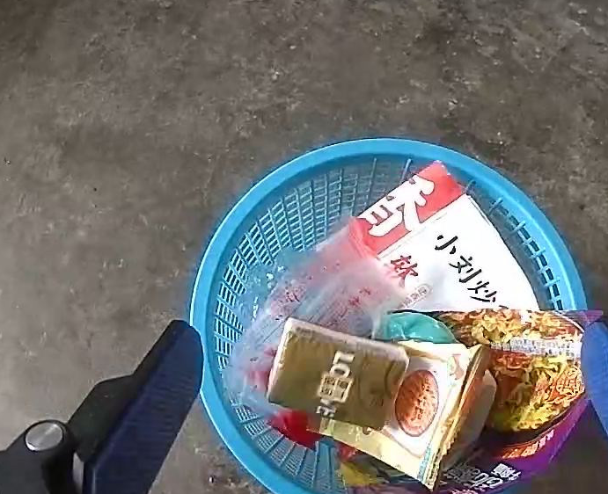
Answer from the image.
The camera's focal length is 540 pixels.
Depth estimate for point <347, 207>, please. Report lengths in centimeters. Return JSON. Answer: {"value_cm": 36.9}
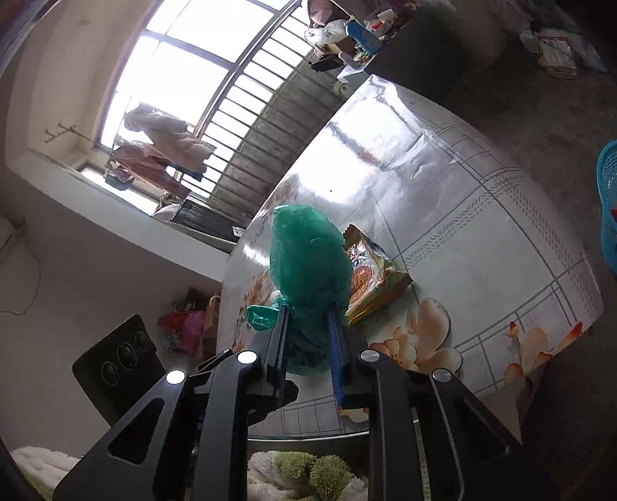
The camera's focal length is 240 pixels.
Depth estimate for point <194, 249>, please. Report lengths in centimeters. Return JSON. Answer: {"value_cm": 148.4}
